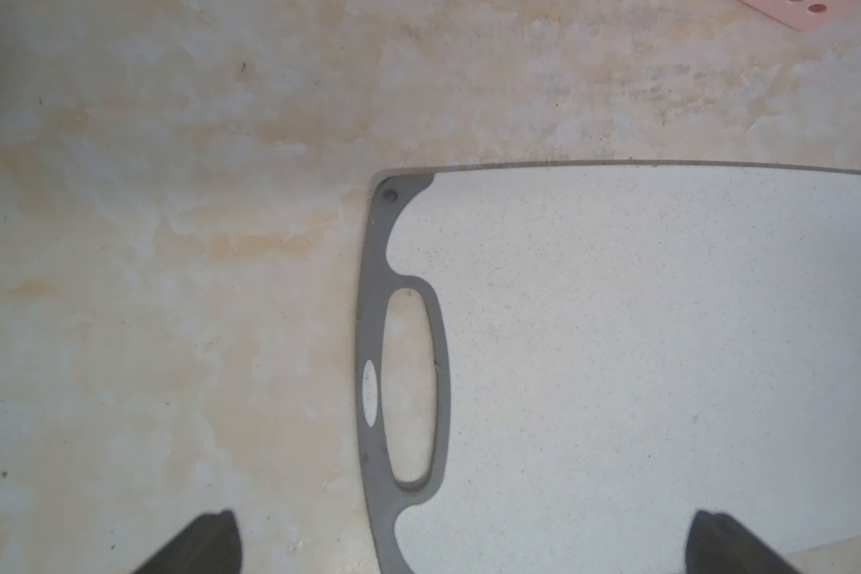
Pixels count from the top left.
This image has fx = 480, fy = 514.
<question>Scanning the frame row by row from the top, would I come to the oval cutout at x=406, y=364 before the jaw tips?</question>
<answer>Yes.</answer>
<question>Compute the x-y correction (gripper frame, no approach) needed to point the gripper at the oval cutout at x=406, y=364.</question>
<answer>0.017 m to the left and 0.069 m down.</answer>
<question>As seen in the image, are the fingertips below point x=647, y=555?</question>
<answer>No.</answer>
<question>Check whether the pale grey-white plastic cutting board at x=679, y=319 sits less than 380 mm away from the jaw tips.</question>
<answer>Yes.</answer>
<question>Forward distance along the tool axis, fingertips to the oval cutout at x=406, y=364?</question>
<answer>0.122 m.</answer>
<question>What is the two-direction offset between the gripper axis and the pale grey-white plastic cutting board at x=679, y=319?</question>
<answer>0.131 m to the right and 0.068 m down.</answer>
